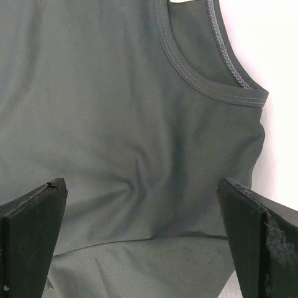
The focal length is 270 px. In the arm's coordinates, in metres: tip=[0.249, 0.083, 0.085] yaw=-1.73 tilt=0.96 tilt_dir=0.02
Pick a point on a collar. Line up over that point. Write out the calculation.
Collar: pixel (200, 81)
Where the gripper would land: (166, 179)
Offset right in the picture ~ 0.030 m
Offset up in the picture ~ 0.081 m
Picture right, in the arm's axes = (cos(yaw), sin(yaw)) = (cos(-1.73), sin(-1.73)) = (-0.159, -0.987)
Picture up, in the arm's axes = (-sin(yaw), cos(yaw)) = (0.987, -0.159)
Move = offset right * picture right + offset up * picture up = 0.030 * (-0.159, -0.987) + 0.081 * (0.987, -0.159) = (0.075, -0.042) m
Target = tip + move = (0.249, 0.083) + (0.075, -0.042) = (0.324, 0.041) m
Distance to move = sqrt(0.075**2 + (-0.042)**2) = 0.086 m
Lined up before moving (within 0.02 m)? 0.086 >= 0.02, so no
